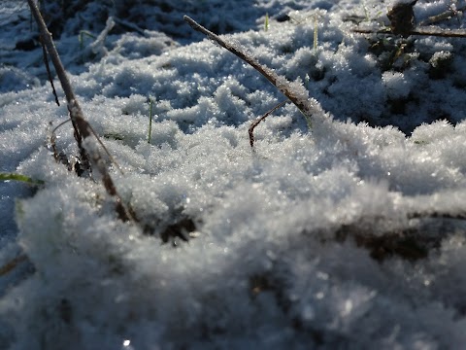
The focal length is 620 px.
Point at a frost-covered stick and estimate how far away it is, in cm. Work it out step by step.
Location: (262, 70)
Edge pixels: (184, 16), (314, 110)
Apparent span = √((314 - 184)² + (110 - 16)²) = 160 px
True span ≈ 8.0 cm
Distance = focal length · true span / apparent span = 620 · 8.0 / 160 = 31.0 cm
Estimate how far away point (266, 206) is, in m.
0.240
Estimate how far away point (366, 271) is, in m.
0.227
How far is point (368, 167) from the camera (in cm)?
27.0
